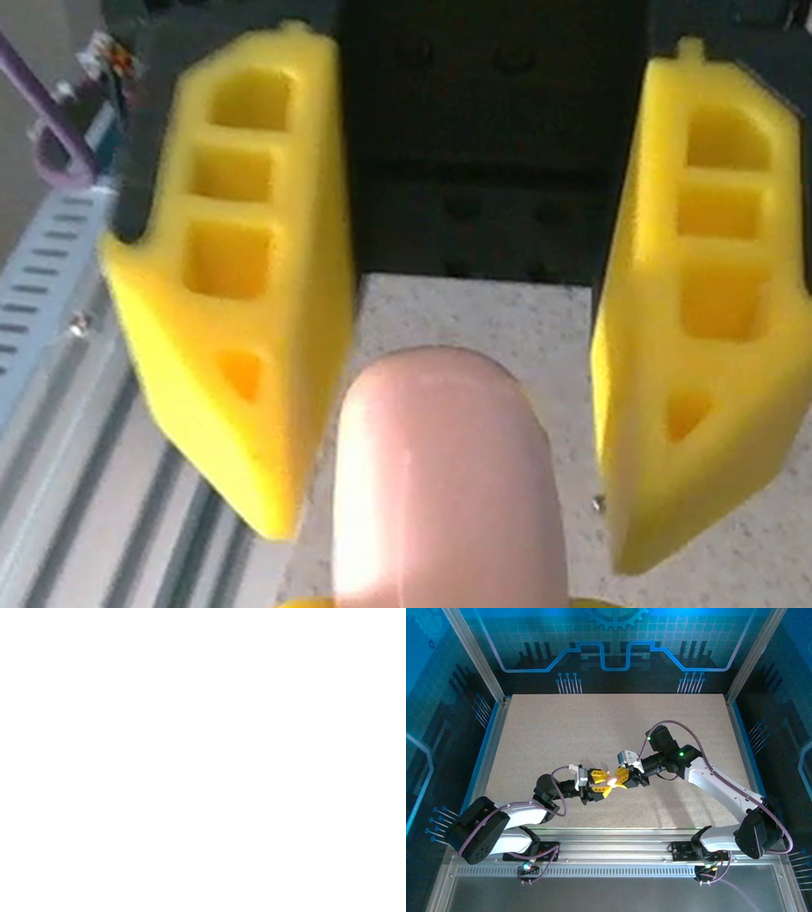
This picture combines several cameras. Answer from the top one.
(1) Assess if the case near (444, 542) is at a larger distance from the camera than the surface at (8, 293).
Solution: no
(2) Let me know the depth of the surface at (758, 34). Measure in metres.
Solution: about 0.125 metres
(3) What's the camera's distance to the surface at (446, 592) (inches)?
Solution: about 2.9 inches
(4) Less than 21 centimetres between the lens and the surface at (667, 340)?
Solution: yes
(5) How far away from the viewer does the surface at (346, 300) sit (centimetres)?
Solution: about 14.4 centimetres
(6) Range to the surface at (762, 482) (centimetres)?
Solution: about 11.2 centimetres
